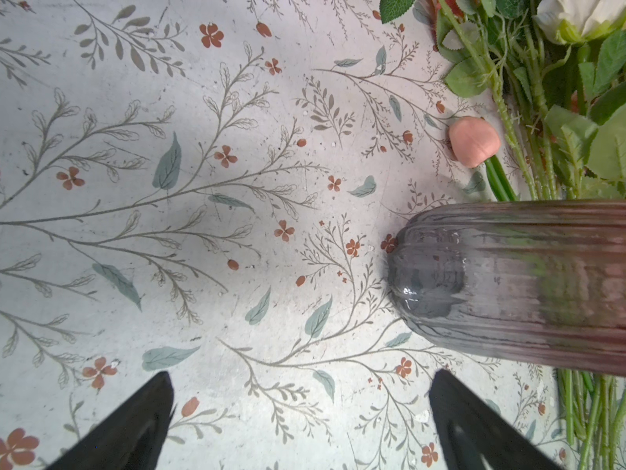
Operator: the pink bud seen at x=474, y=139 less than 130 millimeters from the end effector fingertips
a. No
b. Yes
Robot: a.
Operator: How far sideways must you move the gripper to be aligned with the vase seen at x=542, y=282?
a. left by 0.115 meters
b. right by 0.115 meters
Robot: b.
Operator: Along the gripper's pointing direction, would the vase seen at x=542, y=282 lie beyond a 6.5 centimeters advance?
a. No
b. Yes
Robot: a.
